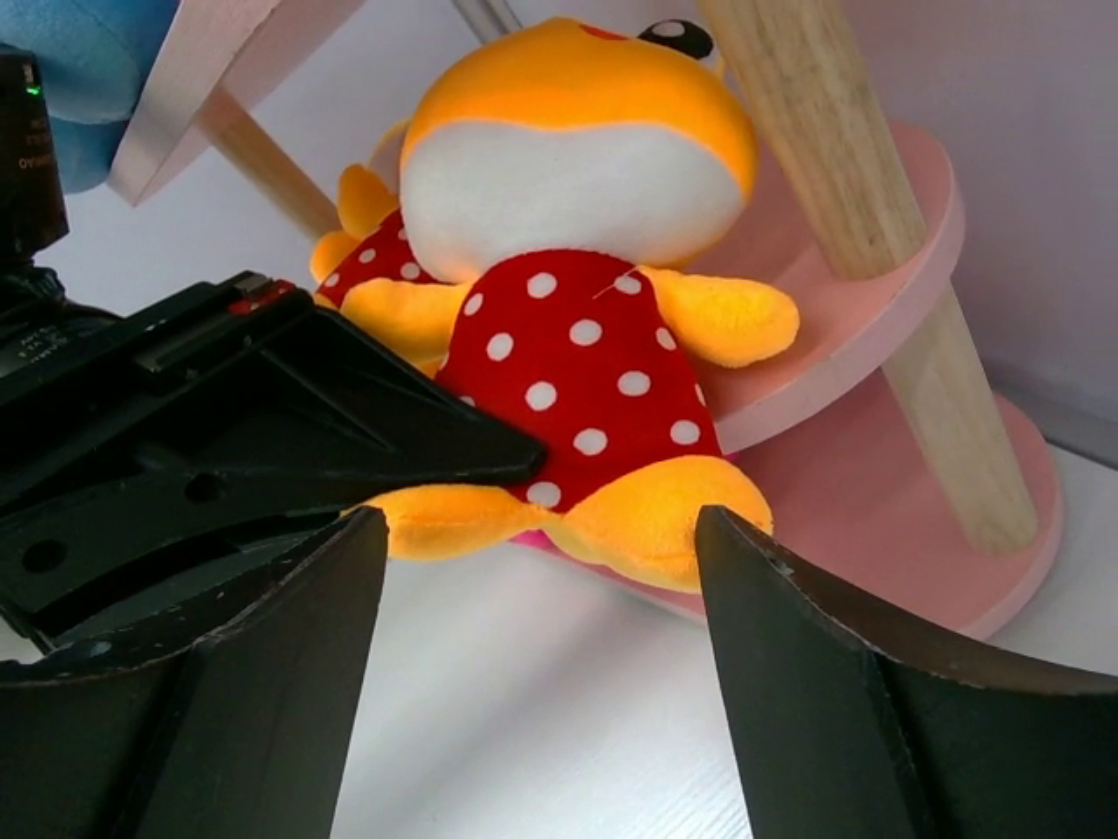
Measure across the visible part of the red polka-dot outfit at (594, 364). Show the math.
Real size ~ 5.6 cm
Opposite edges: (482, 408), (671, 335)
Size in pixels = sqrt((671 - 482)**2 + (408 - 335)**2) = 203 px
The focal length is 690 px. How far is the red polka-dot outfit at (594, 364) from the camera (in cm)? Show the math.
Depth = focal length * real size / size in pixels = 690 * 5.6 / 203 = 19.0 cm
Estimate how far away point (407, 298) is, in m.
0.21
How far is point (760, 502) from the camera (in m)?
0.17
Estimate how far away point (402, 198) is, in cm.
21.6
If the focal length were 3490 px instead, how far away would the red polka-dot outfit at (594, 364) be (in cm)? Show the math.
Depth = focal length * real size / size in pixels = 3490 * 5.6 / 203 = 96.3 cm
